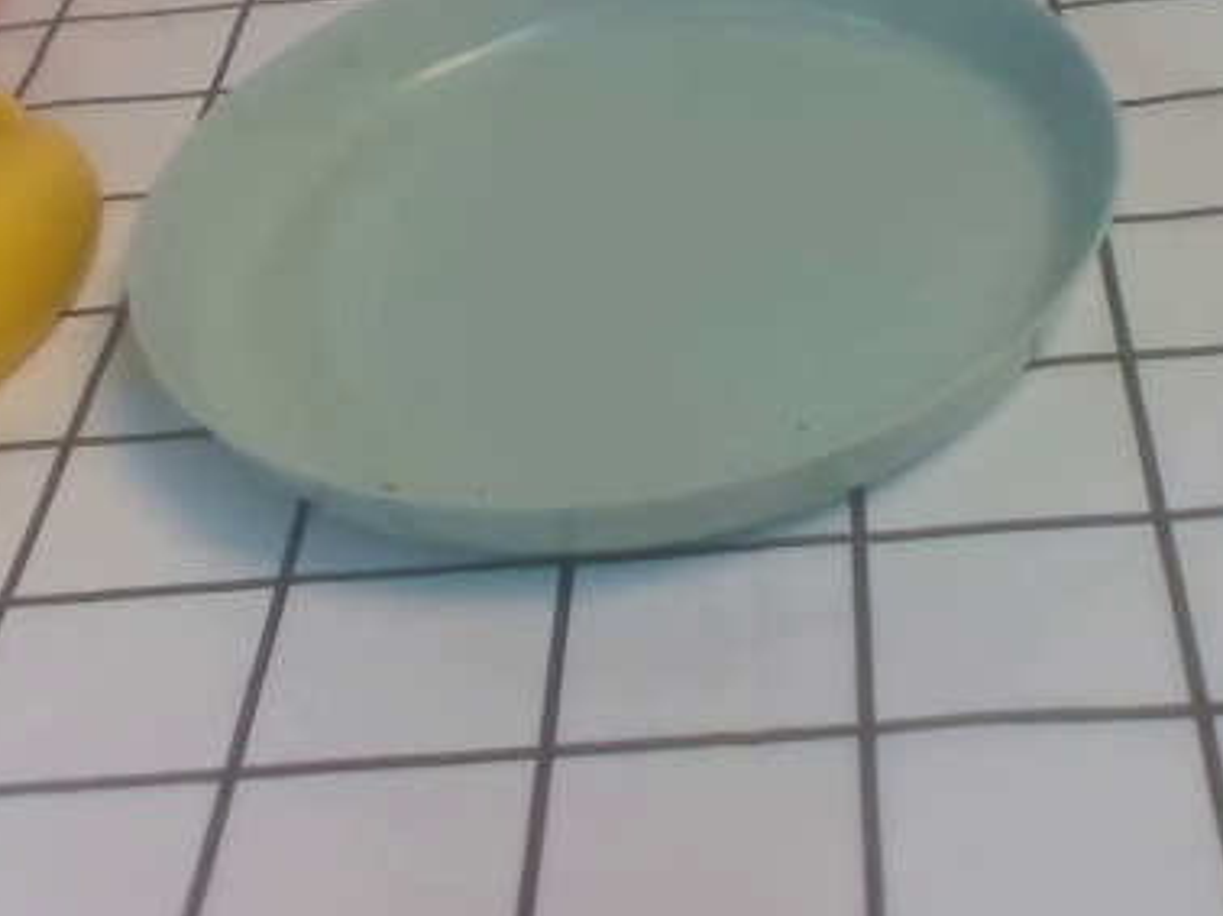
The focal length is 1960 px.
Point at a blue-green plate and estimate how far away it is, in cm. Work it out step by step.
Location: (616, 241)
Edge pixels: (134, 322), (1117, 158)
Span in pixels = √((1117 − 134)² + (322 − 158)²) = 997 px
Actual span ≈ 18.6 cm
Depth = focal length × actual span / span in pixels = 1960 × 18.6 / 997 = 36.6 cm
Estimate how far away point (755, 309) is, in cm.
36.6
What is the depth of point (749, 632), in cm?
31.0
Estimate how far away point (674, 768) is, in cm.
29.2
